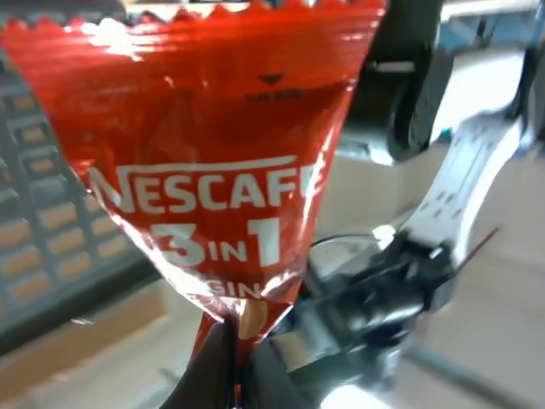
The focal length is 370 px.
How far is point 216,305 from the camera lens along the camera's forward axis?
0.082 metres

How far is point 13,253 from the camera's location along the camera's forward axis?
0.822 ft

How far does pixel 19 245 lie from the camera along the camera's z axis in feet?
0.832

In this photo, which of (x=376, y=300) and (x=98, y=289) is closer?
(x=98, y=289)

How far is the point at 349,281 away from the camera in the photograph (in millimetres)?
364

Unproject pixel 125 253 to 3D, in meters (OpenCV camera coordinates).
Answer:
(-0.133, 0.045, 0.322)

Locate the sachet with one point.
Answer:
(201, 183)

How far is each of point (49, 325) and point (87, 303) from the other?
0.107ft

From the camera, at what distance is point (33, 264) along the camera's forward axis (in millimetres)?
262

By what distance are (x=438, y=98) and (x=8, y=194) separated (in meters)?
0.305

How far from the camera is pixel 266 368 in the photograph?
68mm

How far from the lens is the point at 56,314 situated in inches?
10.95

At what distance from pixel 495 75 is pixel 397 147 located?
0.622ft

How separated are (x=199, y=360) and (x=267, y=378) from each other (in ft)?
0.047

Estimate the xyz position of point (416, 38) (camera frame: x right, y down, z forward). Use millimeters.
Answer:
(90, -105, 240)

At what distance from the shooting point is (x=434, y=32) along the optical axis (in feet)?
0.793

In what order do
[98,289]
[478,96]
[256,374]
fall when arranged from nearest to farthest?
[256,374] → [98,289] → [478,96]

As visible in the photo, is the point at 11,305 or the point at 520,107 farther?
the point at 520,107
